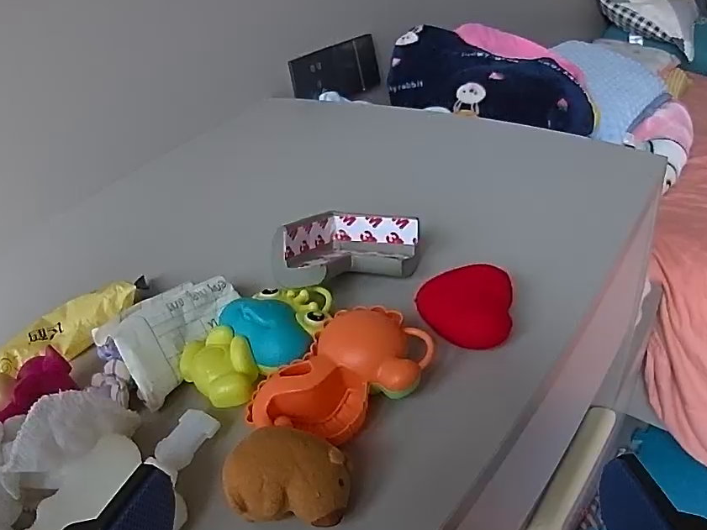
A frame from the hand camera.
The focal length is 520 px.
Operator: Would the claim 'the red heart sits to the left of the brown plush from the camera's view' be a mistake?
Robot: Yes.
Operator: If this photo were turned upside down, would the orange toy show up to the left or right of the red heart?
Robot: Right.
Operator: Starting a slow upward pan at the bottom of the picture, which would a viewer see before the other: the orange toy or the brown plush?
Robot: The brown plush.
